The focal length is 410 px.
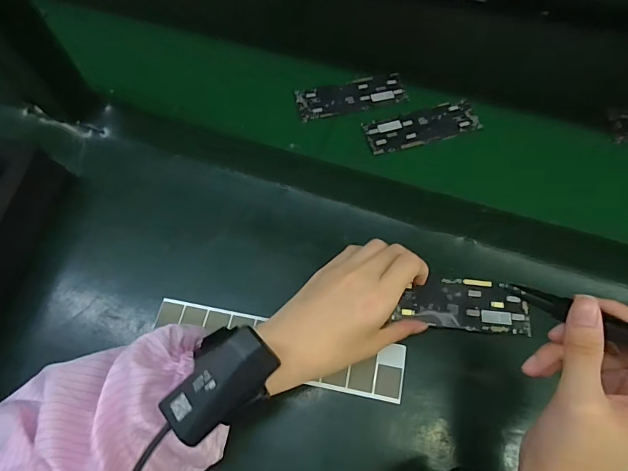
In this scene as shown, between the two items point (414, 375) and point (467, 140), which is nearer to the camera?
point (414, 375)

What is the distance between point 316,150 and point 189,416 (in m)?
0.288

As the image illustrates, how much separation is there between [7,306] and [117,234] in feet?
0.365

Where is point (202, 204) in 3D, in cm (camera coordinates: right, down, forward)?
(-11.0, -3.1, 40.1)

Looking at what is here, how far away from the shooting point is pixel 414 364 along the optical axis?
34.0 centimetres

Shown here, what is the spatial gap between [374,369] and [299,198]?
173 millimetres

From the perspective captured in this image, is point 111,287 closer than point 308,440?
No

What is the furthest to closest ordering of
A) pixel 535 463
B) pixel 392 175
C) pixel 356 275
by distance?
pixel 392 175, pixel 356 275, pixel 535 463

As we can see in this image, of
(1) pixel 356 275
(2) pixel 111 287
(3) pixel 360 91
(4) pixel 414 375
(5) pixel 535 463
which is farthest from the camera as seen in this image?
(3) pixel 360 91

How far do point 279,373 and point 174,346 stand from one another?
3.07 inches

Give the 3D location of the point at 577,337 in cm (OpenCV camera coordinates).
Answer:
(14.6, 5.7, 22.5)

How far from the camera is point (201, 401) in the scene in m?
0.231

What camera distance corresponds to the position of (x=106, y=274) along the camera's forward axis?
0.380 metres

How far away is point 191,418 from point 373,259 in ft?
0.534

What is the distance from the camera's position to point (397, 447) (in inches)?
12.50

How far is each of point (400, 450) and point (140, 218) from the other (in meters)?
0.312

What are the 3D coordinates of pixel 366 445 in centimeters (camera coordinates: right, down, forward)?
(4.1, 16.6, 32.1)

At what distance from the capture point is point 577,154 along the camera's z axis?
1.324 ft

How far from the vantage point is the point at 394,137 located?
0.433 m

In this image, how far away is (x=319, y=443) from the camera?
32.7 cm

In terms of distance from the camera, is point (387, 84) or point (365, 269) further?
point (387, 84)

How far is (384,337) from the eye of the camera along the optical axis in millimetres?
309

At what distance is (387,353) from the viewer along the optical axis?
34.2 centimetres
